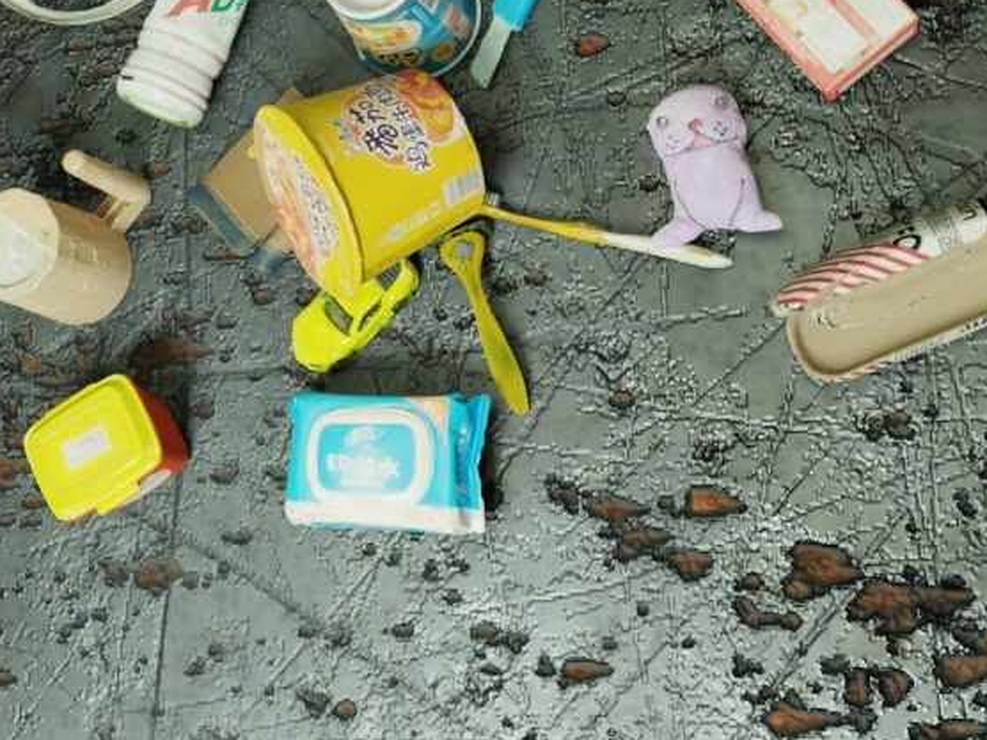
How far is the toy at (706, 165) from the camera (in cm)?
106.1
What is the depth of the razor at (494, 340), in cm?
109.1
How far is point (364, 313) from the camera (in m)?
1.105
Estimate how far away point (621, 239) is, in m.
1.080
